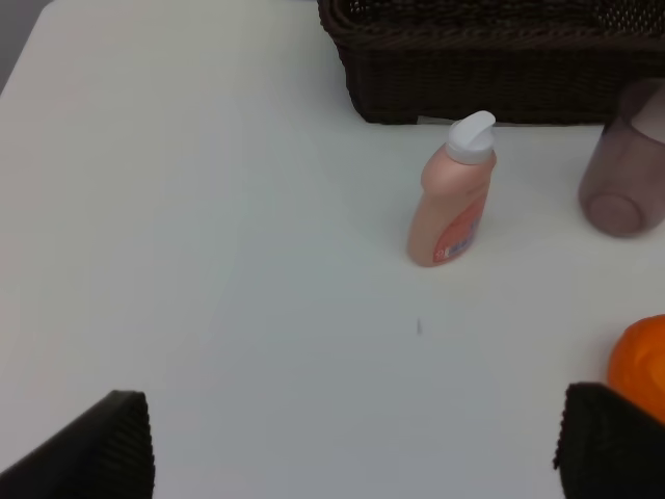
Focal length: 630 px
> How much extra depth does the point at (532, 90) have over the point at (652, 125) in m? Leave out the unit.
0.092
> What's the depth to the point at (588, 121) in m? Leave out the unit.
0.542
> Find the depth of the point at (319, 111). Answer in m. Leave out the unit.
0.575
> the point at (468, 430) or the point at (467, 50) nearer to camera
point at (468, 430)
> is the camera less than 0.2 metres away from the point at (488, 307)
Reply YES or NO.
NO
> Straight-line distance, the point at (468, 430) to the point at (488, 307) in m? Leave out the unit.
0.094
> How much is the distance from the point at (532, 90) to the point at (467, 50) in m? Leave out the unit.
0.074
